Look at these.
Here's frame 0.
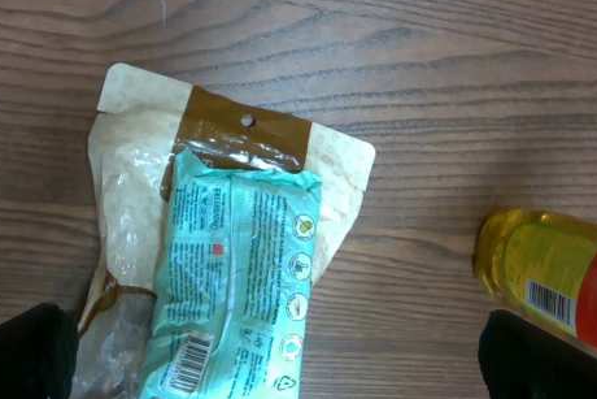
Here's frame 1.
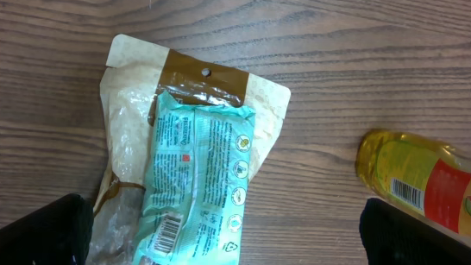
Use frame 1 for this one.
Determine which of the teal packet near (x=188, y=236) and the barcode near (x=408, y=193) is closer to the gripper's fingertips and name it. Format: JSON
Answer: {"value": "teal packet"}
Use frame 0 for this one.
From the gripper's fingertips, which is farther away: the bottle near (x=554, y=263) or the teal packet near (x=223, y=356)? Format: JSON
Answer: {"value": "bottle"}
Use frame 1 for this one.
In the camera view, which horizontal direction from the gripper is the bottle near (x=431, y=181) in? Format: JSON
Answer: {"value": "right"}
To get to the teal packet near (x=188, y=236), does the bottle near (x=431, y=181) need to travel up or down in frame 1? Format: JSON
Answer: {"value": "down"}
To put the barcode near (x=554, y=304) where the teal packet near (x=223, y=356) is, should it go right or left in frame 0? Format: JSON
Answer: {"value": "left"}
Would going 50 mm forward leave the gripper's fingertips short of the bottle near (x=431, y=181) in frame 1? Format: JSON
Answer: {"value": true}
